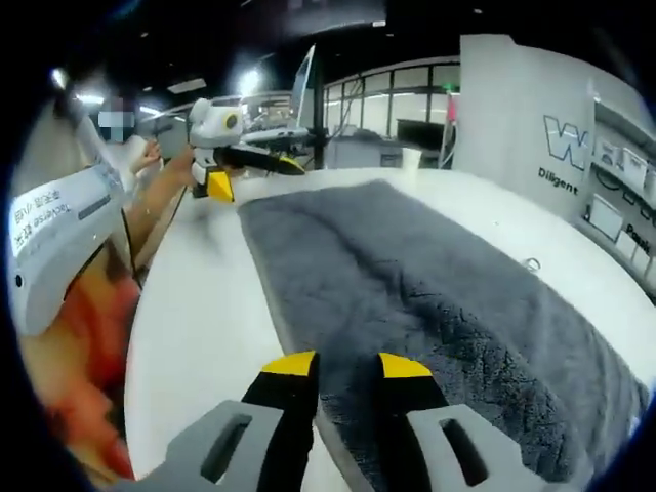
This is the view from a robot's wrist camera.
Which one is less deep in the scene, point (379,120) or point (445,305)?
=> point (445,305)
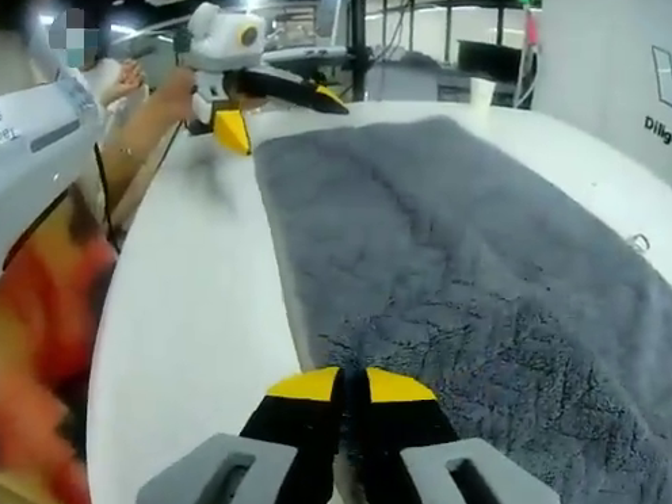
Which one is less deep in the scene, point (571,201) or point (370,109)?
=> point (571,201)
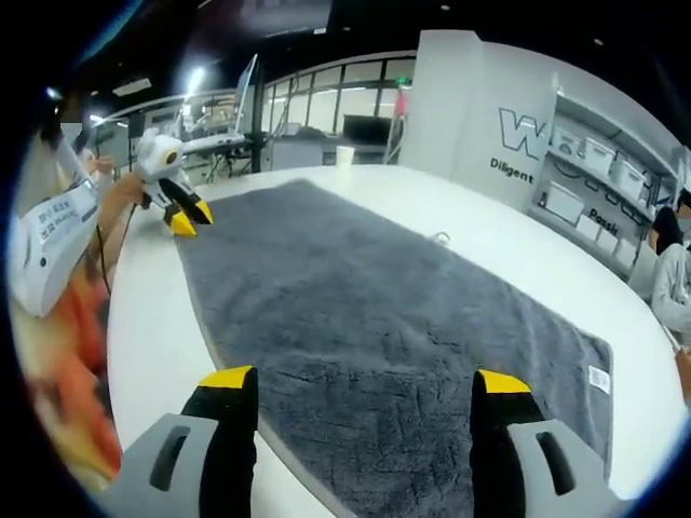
Which one is less deep in the scene, point (376,326) or point (496,145)?
=> point (376,326)
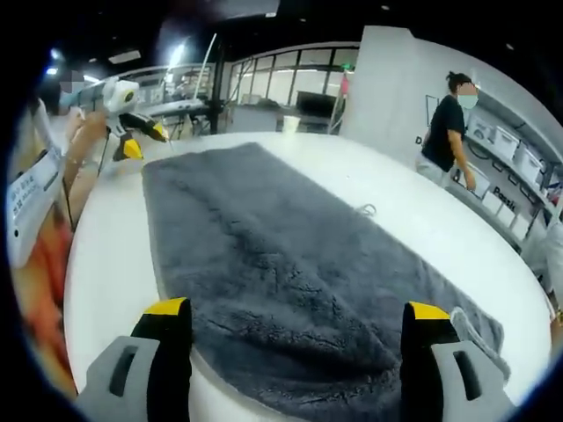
Which one is less deep in the scene, point (312,156) or point (280,90)?
=> point (312,156)
